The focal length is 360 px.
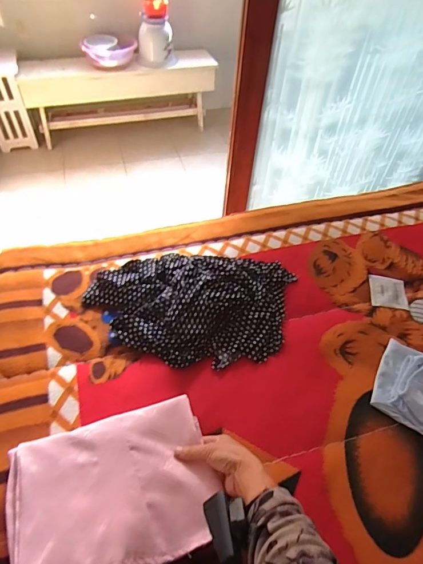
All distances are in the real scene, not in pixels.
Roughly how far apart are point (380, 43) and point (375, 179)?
443 mm

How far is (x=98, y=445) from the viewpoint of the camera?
0.494 metres

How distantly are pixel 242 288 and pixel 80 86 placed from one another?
1.719 m

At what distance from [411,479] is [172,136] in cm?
201.3

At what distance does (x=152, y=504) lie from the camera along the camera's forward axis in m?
0.457

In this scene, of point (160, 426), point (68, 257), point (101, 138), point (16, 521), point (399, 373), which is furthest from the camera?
point (101, 138)

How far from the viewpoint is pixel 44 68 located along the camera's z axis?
1767 millimetres

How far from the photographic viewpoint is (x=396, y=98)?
3.352ft

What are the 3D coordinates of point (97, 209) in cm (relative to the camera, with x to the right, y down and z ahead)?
(-57.8, -36.7, 183.8)

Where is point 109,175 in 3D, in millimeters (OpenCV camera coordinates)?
(-526, -550, 1868)

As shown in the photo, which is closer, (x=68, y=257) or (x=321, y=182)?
(x=68, y=257)

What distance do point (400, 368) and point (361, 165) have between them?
77.6 centimetres

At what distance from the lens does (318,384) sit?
617mm

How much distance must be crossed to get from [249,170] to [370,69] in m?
0.394

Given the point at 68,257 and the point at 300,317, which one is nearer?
the point at 300,317

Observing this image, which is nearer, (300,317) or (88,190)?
(300,317)

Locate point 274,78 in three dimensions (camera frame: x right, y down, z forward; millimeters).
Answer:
(155, -502, 895)

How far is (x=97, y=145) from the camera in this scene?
1995mm

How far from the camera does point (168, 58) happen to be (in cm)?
186.1

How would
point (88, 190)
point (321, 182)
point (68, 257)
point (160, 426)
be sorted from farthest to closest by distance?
point (88, 190) → point (321, 182) → point (68, 257) → point (160, 426)

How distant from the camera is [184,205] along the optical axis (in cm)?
187.5

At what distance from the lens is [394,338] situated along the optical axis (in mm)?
674

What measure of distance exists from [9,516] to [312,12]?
1056 millimetres
